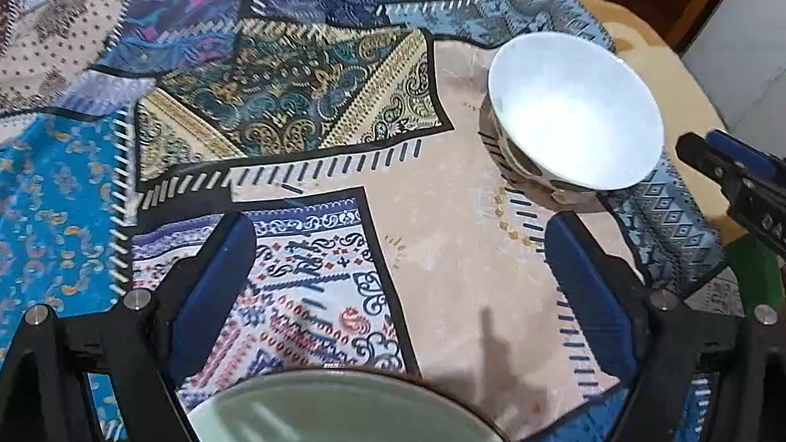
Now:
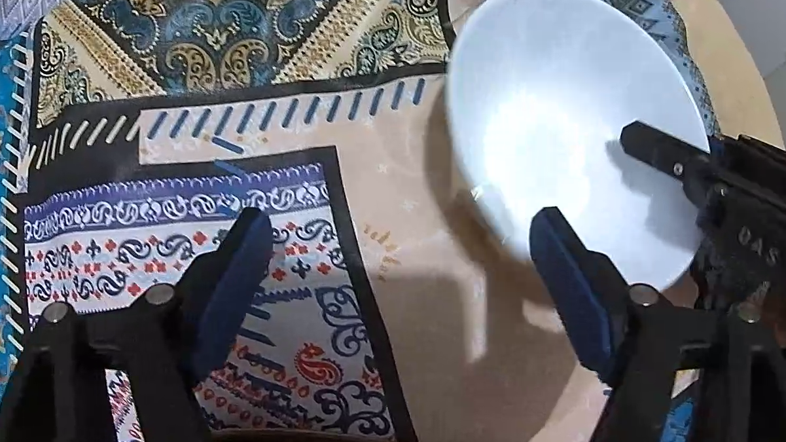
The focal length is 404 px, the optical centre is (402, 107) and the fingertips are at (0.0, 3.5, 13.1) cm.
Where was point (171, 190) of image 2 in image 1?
[256, 218]
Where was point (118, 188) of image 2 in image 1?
[217, 218]
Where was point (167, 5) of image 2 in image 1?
[243, 97]
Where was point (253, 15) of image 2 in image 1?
[303, 103]
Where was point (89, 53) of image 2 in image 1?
[186, 129]
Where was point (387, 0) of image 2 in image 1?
[393, 88]
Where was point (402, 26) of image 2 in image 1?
[404, 105]
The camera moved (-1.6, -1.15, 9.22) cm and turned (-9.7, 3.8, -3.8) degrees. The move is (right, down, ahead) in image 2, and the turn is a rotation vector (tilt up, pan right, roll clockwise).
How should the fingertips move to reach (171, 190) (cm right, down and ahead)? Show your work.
In image 1: (256, 218)
Lens distortion: too large to triangulate
Estimated depth ≈ 14.1 cm
Right of the camera ≈ -9.3 cm
Down from the camera ≈ 3.3 cm
From the fingertips = (right, down, depth) − fingertips = (-9.3, 3.3, 14.1) − (0.0, 3.5, 13.1) = (-9.3, -0.2, 1.0) cm
Between the fingers? no
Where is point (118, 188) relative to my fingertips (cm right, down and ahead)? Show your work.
In image 1: (217, 218)
Lens distortion: too large to triangulate
Estimated depth ≈ 13.5 cm
Right of the camera ≈ -11.9 cm
Down from the camera ≈ 3.4 cm
From the fingertips = (right, down, depth) − fingertips = (-11.9, 3.4, 13.5) − (0.0, 3.5, 13.1) = (-11.9, -0.1, 0.4) cm
Between the fingers? no
